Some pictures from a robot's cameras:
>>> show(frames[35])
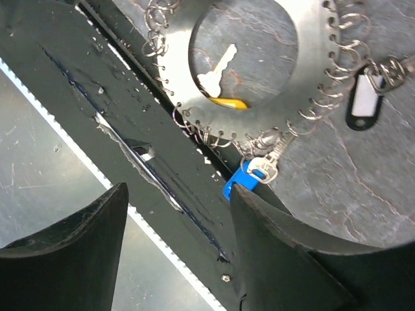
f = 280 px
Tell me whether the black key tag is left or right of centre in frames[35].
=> Right
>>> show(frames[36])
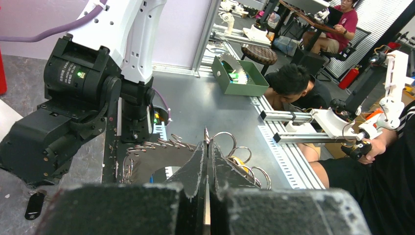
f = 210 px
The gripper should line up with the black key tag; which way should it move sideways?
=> Left
